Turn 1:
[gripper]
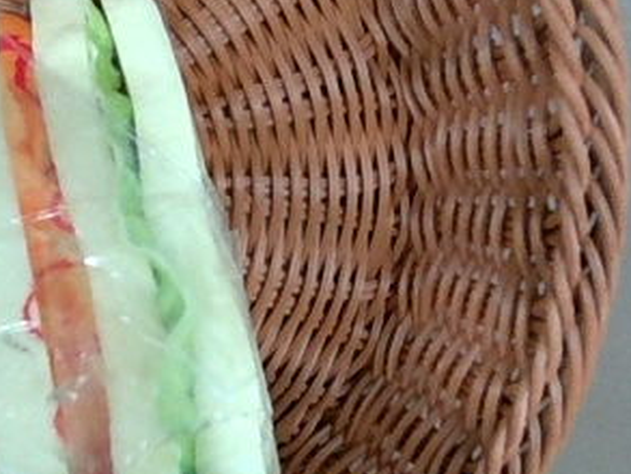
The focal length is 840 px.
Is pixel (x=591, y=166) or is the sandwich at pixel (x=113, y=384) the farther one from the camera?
The more distant is pixel (x=591, y=166).
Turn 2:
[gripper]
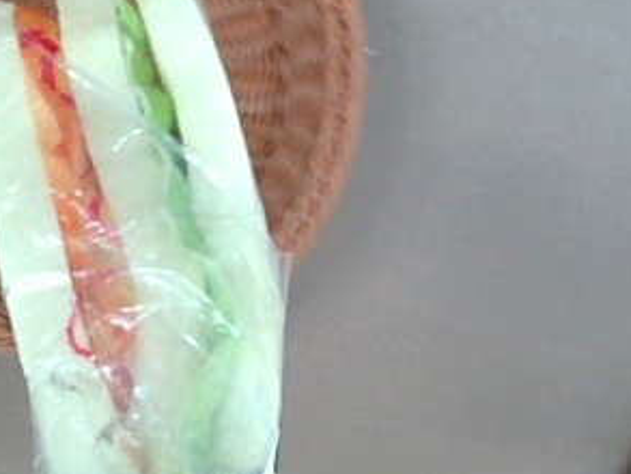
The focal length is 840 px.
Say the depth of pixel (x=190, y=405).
Around 132 millimetres.
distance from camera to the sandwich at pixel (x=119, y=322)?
Maybe 131 millimetres.
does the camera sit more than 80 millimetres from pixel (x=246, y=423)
Yes
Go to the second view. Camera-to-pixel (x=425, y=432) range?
Approximately 512 millimetres.
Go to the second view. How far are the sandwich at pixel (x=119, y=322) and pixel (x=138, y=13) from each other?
Around 59 millimetres, point to point.
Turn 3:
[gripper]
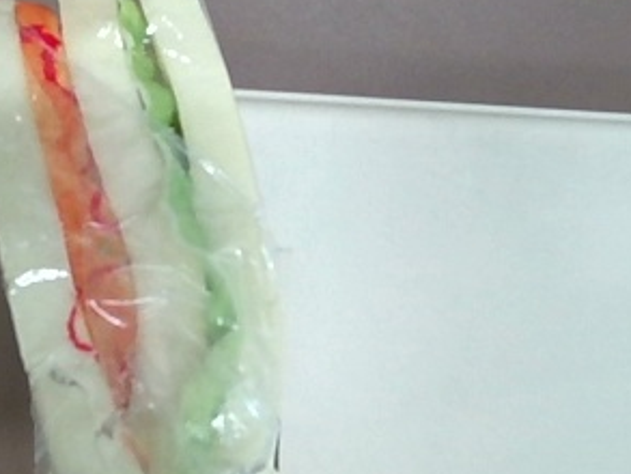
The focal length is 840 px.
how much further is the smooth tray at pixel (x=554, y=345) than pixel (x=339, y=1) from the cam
56 millimetres.
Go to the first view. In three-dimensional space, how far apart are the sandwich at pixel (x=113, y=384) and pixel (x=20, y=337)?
Roughly 19 millimetres in a straight line.
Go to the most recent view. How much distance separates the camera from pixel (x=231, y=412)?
Depth: 142 millimetres.
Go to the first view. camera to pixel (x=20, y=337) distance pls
Roughly 141 millimetres.
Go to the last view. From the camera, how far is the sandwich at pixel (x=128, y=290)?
The depth is 143 millimetres.
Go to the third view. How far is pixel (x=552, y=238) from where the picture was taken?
About 398 millimetres from the camera.
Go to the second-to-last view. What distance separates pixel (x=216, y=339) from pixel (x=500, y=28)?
Best guess: 350 millimetres.
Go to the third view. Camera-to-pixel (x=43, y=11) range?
It's 158 millimetres away.
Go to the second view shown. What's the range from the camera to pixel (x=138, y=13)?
About 152 millimetres from the camera.
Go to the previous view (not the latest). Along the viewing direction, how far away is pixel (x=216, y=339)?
Depth: 135 millimetres.
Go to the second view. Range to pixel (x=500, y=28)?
Roughly 443 millimetres.
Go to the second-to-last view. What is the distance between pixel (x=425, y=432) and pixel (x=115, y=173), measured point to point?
roughly 409 millimetres
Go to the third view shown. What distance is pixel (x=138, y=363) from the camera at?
140 millimetres, roughly.
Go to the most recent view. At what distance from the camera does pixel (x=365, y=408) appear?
The camera is 394 millimetres from pixel (x=365, y=408).
